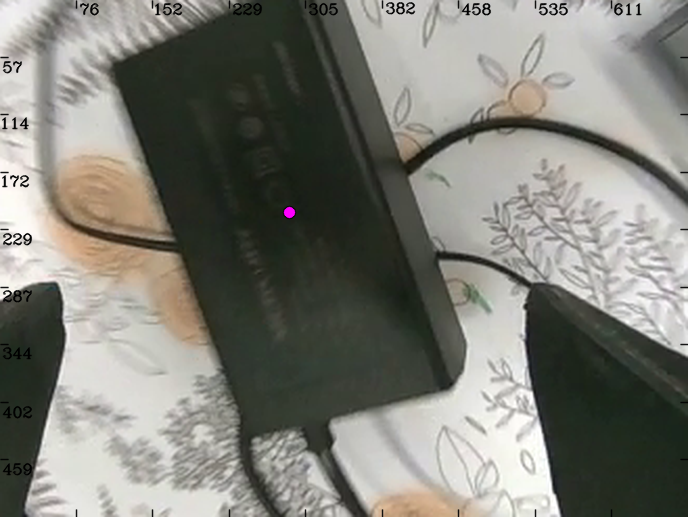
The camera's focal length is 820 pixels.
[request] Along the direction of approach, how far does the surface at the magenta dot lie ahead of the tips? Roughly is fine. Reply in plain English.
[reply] 0.04 meters or so.
